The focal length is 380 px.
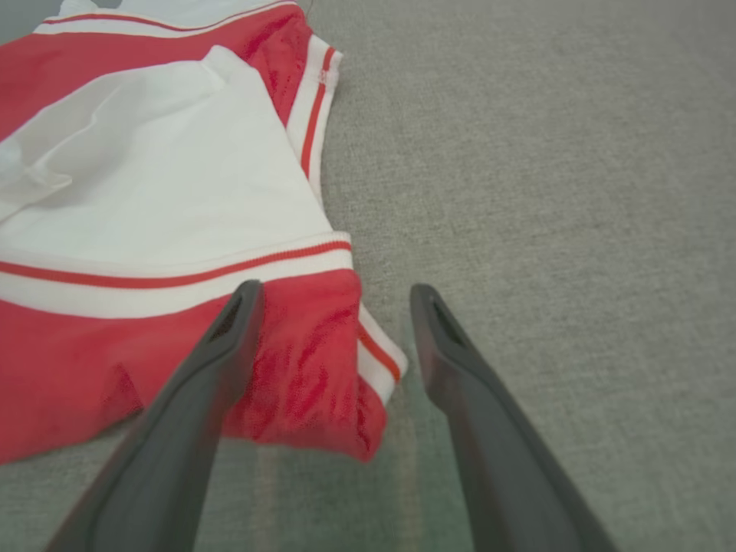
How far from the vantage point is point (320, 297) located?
0.11m

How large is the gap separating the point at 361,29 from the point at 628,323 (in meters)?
0.19

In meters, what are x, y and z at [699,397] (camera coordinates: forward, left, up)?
(0.114, -0.097, -0.036)

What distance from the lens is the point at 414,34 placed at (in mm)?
194

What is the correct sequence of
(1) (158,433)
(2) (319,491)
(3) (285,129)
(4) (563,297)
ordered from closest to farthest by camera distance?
(1) (158,433) → (2) (319,491) → (4) (563,297) → (3) (285,129)

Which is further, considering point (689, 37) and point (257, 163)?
point (689, 37)

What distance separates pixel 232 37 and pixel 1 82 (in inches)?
4.99

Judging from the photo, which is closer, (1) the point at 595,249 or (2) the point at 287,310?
(2) the point at 287,310

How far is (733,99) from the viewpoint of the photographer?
172 mm

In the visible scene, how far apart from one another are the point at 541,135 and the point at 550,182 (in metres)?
0.03

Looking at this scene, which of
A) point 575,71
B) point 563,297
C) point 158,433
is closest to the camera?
point 158,433

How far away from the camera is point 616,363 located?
0.12 metres

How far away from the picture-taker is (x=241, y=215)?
0.13 meters

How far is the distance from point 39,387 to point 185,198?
0.250ft

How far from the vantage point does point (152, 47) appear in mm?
185

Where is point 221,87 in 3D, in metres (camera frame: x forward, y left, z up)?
(0.162, 0.065, 0.085)

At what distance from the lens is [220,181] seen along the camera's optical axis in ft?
0.45

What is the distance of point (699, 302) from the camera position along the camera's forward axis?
0.416 feet

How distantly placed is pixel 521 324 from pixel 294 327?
0.07 m

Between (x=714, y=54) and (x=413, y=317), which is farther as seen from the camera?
(x=714, y=54)

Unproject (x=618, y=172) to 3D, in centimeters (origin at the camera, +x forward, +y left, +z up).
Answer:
(15.0, -9.7, 4.0)

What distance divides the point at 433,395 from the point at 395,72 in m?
0.15

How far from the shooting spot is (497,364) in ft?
0.38
